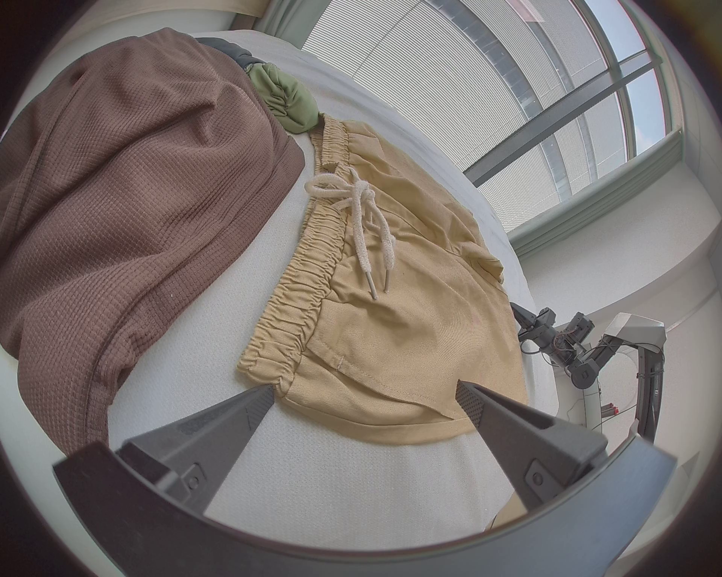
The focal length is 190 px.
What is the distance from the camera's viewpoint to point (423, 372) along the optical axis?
0.489 ft

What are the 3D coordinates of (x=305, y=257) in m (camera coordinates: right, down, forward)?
(-0.037, -0.021, 0.126)

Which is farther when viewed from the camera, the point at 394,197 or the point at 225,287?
the point at 394,197

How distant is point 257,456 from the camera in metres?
0.071

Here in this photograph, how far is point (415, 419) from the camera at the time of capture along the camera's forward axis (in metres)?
0.126

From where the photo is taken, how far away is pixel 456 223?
274 millimetres

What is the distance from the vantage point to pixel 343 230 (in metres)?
0.151

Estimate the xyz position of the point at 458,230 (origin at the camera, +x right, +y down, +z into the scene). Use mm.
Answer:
(158, -94, 286)

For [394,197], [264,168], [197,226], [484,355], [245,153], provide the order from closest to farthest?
[197,226] → [245,153] → [264,168] → [394,197] → [484,355]

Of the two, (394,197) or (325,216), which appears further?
(394,197)

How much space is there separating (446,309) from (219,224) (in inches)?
9.01

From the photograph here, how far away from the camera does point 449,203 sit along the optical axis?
1.017ft

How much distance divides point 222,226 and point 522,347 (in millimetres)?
589

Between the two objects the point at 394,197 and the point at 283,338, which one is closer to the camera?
the point at 283,338

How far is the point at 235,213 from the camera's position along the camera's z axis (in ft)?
0.348

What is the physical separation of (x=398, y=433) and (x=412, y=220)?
0.216m

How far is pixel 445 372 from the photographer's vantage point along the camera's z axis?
0.166 m

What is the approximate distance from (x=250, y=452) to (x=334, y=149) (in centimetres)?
25.8

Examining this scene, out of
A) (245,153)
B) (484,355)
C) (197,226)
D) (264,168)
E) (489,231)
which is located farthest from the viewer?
(489,231)

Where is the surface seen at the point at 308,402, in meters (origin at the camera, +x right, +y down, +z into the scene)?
(-0.027, 0.059, 0.090)

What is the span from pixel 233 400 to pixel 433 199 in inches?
10.66

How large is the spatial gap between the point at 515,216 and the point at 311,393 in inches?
79.42

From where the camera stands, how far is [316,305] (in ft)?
0.377
